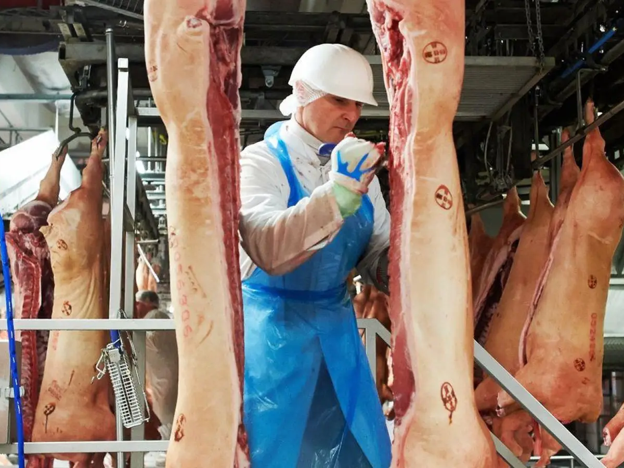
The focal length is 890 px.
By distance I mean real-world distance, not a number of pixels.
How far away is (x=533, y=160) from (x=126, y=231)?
2521mm

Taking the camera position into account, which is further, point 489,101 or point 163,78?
point 489,101

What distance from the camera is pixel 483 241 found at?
600cm

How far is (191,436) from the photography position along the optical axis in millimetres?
1963

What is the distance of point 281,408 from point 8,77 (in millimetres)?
7624

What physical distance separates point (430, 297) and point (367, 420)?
0.68 metres

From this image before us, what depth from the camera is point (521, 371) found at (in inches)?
167

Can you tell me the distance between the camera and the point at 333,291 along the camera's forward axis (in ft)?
9.23

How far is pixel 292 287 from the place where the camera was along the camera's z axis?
2.73 metres

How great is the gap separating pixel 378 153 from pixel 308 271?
1.82 feet

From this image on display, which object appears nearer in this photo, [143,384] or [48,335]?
[143,384]

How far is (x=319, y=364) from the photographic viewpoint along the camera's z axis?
2.67 m

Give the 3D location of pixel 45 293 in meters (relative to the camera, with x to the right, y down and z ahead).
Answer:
(-1.52, 0.34, 5.06)

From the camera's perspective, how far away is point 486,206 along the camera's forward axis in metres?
6.23

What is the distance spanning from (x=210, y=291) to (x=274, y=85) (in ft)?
10.6

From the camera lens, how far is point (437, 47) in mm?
2171

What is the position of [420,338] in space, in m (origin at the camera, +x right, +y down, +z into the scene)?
(0.25, 0.25, 2.08)

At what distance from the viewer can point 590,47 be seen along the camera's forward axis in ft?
14.4

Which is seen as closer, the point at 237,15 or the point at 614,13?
the point at 237,15

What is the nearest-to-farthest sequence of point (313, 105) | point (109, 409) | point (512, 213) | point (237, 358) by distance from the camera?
point (237, 358)
point (313, 105)
point (109, 409)
point (512, 213)

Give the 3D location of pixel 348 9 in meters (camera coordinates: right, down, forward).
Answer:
(0.24, -1.44, 5.69)

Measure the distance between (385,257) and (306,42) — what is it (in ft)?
6.97

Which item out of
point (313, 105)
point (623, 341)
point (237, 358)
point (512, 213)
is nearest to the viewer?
point (237, 358)
